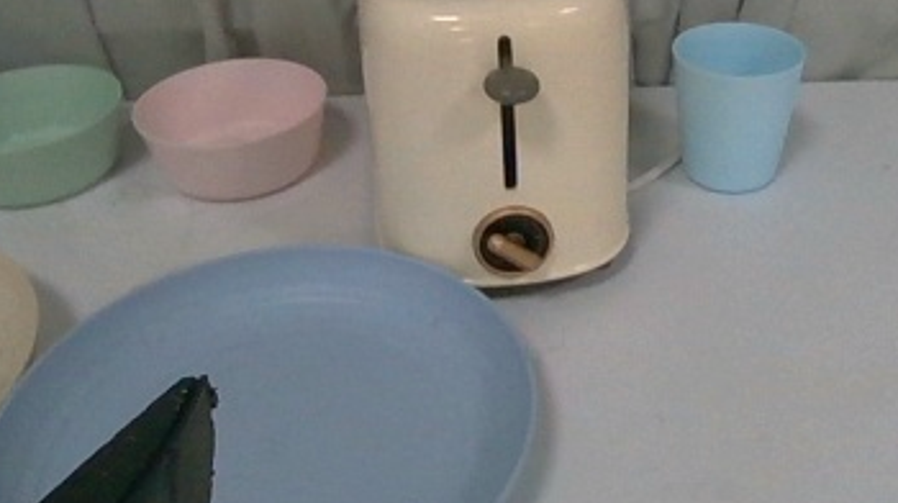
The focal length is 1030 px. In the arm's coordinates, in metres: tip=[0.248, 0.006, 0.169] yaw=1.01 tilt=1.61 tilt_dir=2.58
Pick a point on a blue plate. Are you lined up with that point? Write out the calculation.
Blue plate: pixel (378, 411)
Spot straight below the gripper: below the image
Offset right in the image ≈ -0.074 m
Offset up in the image ≈ 0.270 m
Image right, in the arm's axes = (cos(yaw), sin(yaw)) = (cos(1.01), sin(1.01)) = (0.532, 0.847)
Image up, in the arm's axes = (-sin(yaw), cos(yaw)) = (-0.847, 0.532)
Move = offset right × image right + offset up × image up = -0.074 × (0.532, 0.847) + 0.270 × (-0.847, 0.532) = (-0.268, 0.081) m
Target = tip + move = (0.248, 0.006) + (-0.268, 0.081) = (-0.020, 0.087) m
Distance to move = √((-0.268)² + 0.081²) = 0.280 m
Lined up (within 0.02 m)? 0.280 ≥ 0.02, so no
